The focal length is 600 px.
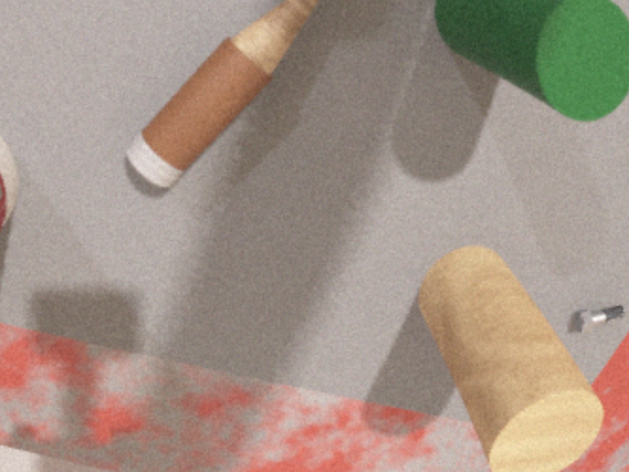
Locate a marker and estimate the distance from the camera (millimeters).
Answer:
(220, 89), 169 millimeters

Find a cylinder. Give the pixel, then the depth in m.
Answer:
(509, 367), 0.175 m

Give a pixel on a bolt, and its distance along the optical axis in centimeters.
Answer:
[592, 318], 25.0 centimeters

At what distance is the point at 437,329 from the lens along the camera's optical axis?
0.22 metres

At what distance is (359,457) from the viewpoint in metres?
0.28

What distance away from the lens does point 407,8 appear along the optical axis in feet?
0.61

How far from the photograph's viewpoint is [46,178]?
0.619 ft

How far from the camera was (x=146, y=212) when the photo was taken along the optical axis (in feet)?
0.66

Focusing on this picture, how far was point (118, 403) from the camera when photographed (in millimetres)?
241

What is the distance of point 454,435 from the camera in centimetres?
28.3

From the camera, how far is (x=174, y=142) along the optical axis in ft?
0.57

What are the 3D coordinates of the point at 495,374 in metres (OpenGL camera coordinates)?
(0.058, -0.040, -0.177)
